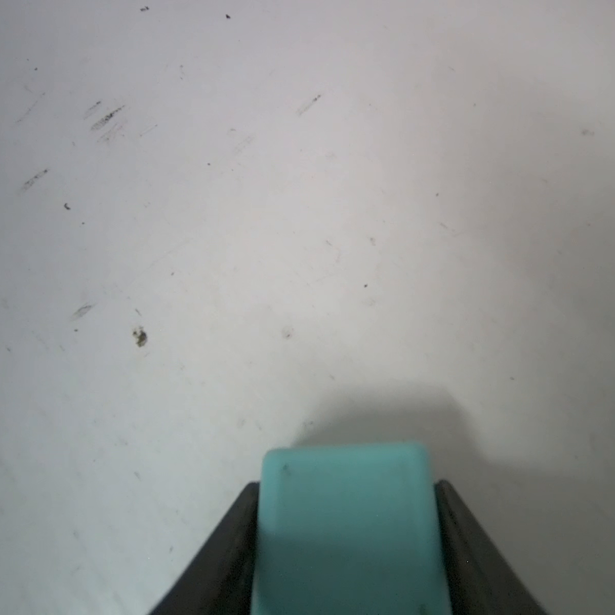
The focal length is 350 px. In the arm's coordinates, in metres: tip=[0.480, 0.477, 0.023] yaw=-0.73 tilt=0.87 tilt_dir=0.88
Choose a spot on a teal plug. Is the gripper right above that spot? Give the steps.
Teal plug: at (349, 532)
Going straight down, the gripper lands at: (344, 499)
Gap right in the image ≈ 0.002 m
Gap up in the image ≈ -0.004 m
Image right, in the arm's axes = (cos(yaw), sin(yaw)) = (cos(-0.73), sin(-0.73)) = (0.745, -0.667)
Image up, in the arm's axes = (-sin(yaw), cos(yaw)) = (0.667, 0.745)
Move = gap right × image right + gap up × image up = 0.002 × (0.745, -0.667) + (-0.004) × (0.667, 0.745) = (-0.001, -0.004) m
Goal = tip + move = (0.480, 0.477) + (-0.001, -0.004) = (0.479, 0.473) m
Distance to move = √((-0.001)² + (-0.004)²) = 0.004 m
Lined up (within 0.02 m)? 0.004 < 0.02, so yes
